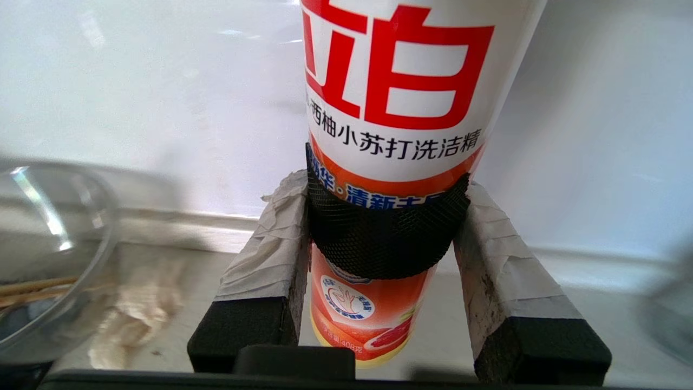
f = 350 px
Relative to the camera, is pixel x=279, y=210 farther off than the tilted dish-soap bottle near x=400, y=81?
=> Yep
camera to pixel x=640, y=314 distance pls
Reply in plain English.
=> The depth is 12.3 inches.
Judging from the image, how far is the tilted dish-soap bottle near x=400, y=81 from pixel x=279, y=210? Reply in plain English.
=> Estimated: 2.4 inches.
camera distance: pixel x=651, y=147 less than pixel x=376, y=109?
=> Nope
Of pixel x=340, y=248 and pixel x=268, y=366, which sits deeper in the scene? Reply in plain English.
=> Pixel x=340, y=248 is deeper.
Find the real distance, not the image one, between pixel x=376, y=109 and pixel x=651, y=147. Reply in plain English.
=> roughly 11.0 inches
